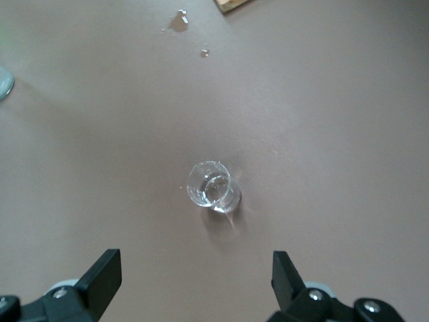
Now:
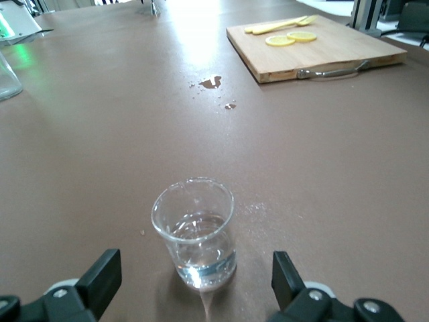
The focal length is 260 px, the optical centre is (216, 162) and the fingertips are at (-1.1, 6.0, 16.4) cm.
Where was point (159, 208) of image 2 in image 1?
[190, 185]
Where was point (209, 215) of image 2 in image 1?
[219, 174]
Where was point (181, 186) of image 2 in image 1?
[198, 167]
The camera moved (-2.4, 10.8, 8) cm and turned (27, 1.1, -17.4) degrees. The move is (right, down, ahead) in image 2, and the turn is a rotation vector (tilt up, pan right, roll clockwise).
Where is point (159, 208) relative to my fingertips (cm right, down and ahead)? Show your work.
Same point in image 1: (190, 185)
Lens distortion: small
Without the rotation = (190, 185) rotated by (-27, -1.1, 17.4) degrees = (153, 311)
Parallax in y = 311 - 208 = 103 px
Pixels from centre = 311 - 162 = 149 px
Depth = (focal length × move down - pixels from centre × move ahead) / parallax = (260 × 10.8 - 149 × 8) / 103 = (2808 - 1192) / 103 = 1616 / 103 = 15.7 cm
Right of the camera = (x - centre x) × depth / focal length = (159 - 216) × 15.7 / 260 = -3.4 cm
Down from the camera = (y - centre y) × depth / focal length = (208 - 162) × 15.7 / 260 = 2.8 cm
From the fingertips = (right, down, depth) - fingertips = (-3.4, 2.8, 15.7) - (-1.1, 6.0, 16.4) = (-2.3, -3.2, -0.7) cm
Is that point where the fingertips would close? no
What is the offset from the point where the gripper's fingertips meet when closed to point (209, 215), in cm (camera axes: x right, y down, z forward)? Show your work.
Same point in image 1: (219, 174)
Lens distortion: small
Without the rotation = (219, 174) rotated by (-27, -1.1, 17.4) degrees = (189, 307)
Parallax in y = 307 - 215 = 92 px
Pixels from centre = 307 - 162 = 145 px
Depth = (focal length × move down - pixels from centre × move ahead) / parallax = (260 × 10.8 - 145 × 8) / 92 = (2808 - 1160) / 92 = 1648 / 92 = 17.9 cm
Right of the camera = (x - centre x) × depth / focal length = (209 - 216) × 17.9 / 260 = -0.5 cm
Down from the camera = (y - centre y) × depth / focal length = (215 - 162) × 17.9 / 260 = 3.6 cm
From the fingertips = (right, down, depth) - fingertips = (-0.5, 3.6, 17.9) - (-1.1, 6.0, 16.4) = (0.6, -2.4, 1.5) cm
Is that point where the fingertips would close? no
